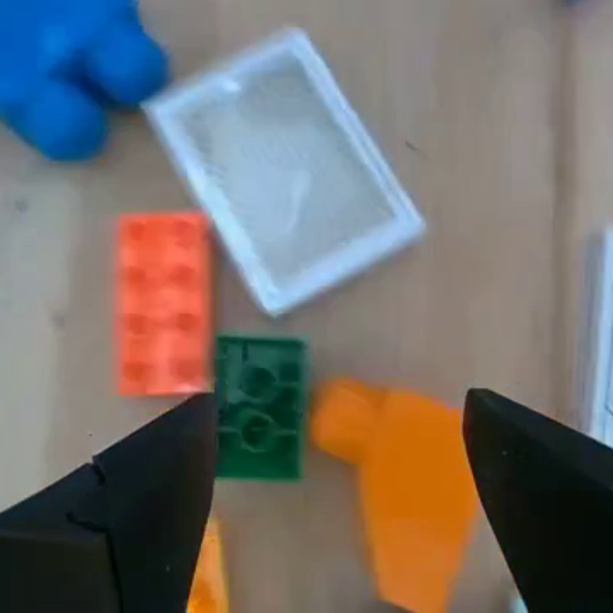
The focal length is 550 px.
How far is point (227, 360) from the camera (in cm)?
18.5
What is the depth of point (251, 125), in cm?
20.1
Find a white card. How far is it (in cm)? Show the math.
Location: (286, 169)
Opposite edges: (221, 64), (349, 277)
Apparent size = sqrt((349 - 221)**2 + (277 - 64)**2) = 249 px
Physical size ~ 9.3 cm
Distance = focal length * physical size / apparent size = 550 * 9.3 / 249 = 20.5 cm
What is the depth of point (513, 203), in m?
0.218
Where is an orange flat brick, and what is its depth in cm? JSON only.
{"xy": [162, 302], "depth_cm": 18.8}
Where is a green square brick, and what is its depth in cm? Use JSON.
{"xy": [259, 406], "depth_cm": 18.3}
